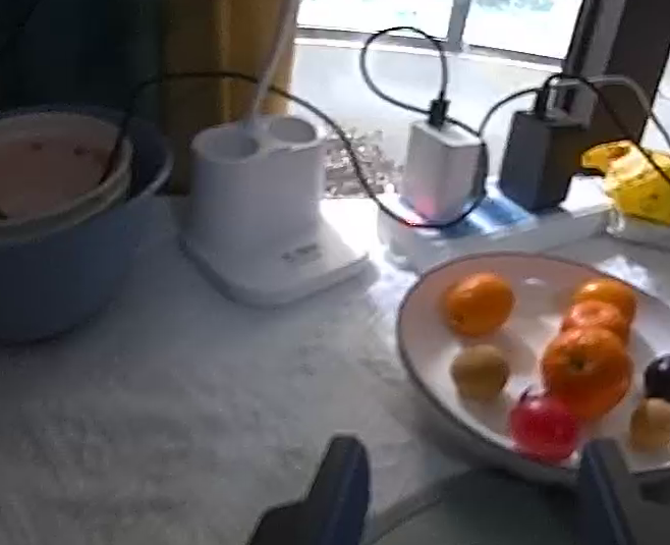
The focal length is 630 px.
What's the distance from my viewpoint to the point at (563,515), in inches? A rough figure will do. 9 in.
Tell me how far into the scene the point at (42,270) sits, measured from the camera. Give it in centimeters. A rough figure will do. 26 cm.
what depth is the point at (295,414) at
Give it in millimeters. 285 mm.
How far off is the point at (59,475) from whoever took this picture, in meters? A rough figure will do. 0.24 m.
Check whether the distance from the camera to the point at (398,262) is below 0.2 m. No.
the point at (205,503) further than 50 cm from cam No.
